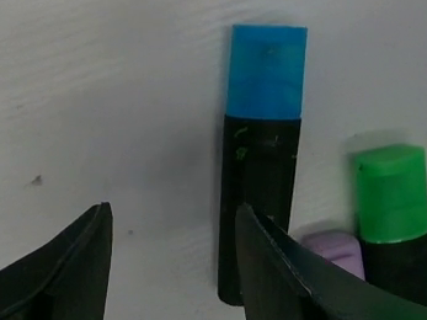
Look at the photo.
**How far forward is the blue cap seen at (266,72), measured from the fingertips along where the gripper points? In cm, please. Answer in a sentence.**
In the pointing direction, the distance still to close between the jaws and the blue cap seen at (266,72) is 4.2 cm.

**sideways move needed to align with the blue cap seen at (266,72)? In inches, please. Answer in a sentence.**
To line the gripper up with the blue cap seen at (266,72), it needs to move 1.3 in to the right.

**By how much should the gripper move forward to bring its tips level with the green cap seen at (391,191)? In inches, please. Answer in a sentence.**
For the fingertips to be even with the green cap seen at (391,191), the arm must advance 0.6 in.

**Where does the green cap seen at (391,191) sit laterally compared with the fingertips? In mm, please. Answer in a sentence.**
With respect to the gripper tips, the lateral displacement of the green cap seen at (391,191) is 80 mm to the right.

